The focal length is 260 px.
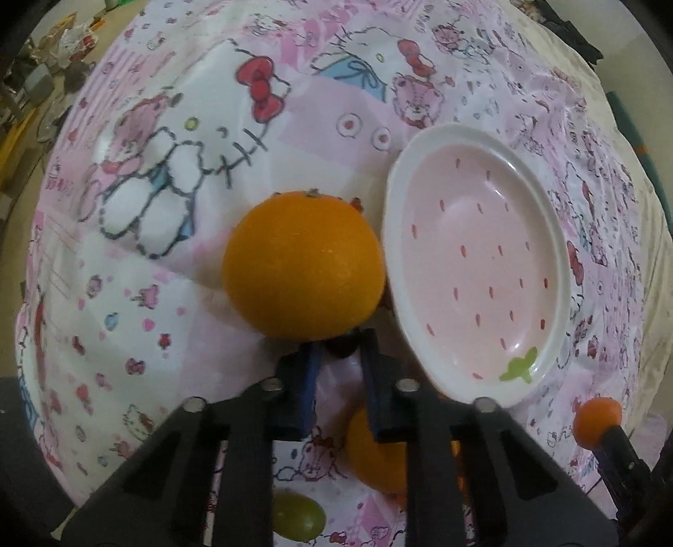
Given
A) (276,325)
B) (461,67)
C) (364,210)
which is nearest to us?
(276,325)

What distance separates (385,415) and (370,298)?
0.042 m

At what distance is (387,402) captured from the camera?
7.2cm

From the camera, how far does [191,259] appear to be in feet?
0.332

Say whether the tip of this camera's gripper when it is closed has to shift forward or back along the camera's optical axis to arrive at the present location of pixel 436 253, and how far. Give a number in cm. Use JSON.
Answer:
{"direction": "forward", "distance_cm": 2.4}

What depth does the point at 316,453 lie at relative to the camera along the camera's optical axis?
112 mm

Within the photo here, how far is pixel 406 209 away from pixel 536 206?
14.8 centimetres

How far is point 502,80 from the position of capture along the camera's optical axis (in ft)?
0.699

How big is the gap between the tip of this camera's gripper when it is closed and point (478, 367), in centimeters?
9.6

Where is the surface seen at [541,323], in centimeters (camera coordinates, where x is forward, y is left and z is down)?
(16.5, -17.2, 4.5)

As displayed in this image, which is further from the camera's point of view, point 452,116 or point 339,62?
point 452,116

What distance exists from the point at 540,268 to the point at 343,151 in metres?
0.195

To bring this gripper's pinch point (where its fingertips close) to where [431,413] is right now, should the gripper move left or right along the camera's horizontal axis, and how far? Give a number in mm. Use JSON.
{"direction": "right", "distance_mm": 27}

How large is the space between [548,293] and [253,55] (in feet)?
0.943

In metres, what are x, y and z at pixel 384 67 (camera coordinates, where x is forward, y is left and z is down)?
(0.156, -0.037, -0.159)

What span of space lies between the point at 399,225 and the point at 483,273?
0.287 ft

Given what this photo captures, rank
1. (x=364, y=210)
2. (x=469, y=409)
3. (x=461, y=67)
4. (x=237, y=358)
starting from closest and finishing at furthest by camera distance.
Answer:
1. (x=469, y=409)
2. (x=237, y=358)
3. (x=364, y=210)
4. (x=461, y=67)

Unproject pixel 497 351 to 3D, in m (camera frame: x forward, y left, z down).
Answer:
(0.156, -0.116, 0.059)

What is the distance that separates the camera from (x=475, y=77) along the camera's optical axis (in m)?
0.187

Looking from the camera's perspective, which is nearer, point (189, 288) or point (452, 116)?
point (189, 288)

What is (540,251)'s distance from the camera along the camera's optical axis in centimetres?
18.1

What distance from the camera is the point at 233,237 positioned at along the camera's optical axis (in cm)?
8.8

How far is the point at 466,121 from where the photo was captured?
6.90 inches

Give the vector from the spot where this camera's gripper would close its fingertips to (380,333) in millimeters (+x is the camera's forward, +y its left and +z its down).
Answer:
(3, -22, -1)

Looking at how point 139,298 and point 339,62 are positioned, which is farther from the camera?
point 339,62

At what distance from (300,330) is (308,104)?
0.412ft

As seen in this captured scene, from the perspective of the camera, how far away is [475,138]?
158 mm
